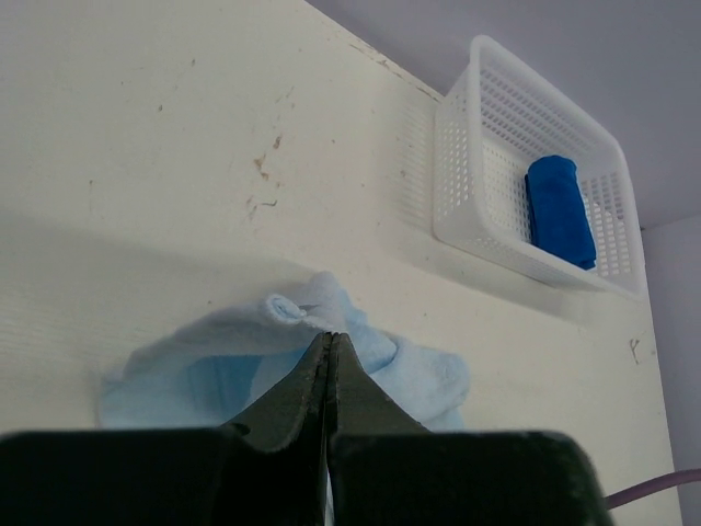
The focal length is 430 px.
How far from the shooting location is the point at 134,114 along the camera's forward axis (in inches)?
13.59

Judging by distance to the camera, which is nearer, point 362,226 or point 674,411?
point 362,226

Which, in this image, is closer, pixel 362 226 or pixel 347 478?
pixel 347 478

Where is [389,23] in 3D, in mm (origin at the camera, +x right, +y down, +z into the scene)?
(39, -296, 516)

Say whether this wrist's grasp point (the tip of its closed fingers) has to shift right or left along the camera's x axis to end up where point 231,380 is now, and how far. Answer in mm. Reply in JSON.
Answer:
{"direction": "left", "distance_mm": 87}

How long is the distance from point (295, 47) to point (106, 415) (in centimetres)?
39.6

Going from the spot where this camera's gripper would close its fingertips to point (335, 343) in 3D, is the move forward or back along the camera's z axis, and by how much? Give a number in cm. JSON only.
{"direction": "back", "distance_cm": 2.0}

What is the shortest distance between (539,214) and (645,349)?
1.240ft

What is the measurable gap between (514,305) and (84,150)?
0.506 metres

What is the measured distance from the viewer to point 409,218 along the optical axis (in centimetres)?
49.7

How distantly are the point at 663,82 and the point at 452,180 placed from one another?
337 mm

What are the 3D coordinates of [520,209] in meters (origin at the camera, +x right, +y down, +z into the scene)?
(0.240, -0.083, 0.627)

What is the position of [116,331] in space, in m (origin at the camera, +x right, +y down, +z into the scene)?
(-0.171, 0.046, 0.300)

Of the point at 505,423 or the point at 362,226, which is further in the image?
the point at 505,423

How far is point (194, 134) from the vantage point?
0.371 meters

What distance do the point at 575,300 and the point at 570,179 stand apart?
0.632 feet

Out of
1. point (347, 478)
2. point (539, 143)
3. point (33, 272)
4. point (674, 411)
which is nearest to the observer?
point (347, 478)

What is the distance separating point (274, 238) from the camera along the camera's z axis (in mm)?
390

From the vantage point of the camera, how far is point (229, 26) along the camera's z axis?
420mm

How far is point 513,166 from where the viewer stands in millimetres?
645

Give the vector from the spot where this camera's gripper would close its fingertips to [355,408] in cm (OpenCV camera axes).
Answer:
(0.8, 0.3, -6.6)

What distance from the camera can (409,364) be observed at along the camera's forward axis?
15.80 inches

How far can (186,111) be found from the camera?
1.221ft

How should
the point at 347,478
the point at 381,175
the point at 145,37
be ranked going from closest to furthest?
the point at 347,478 → the point at 145,37 → the point at 381,175

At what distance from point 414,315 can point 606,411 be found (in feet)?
1.286

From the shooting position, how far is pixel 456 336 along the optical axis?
0.493 meters

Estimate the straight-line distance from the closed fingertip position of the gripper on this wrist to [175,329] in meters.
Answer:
0.219
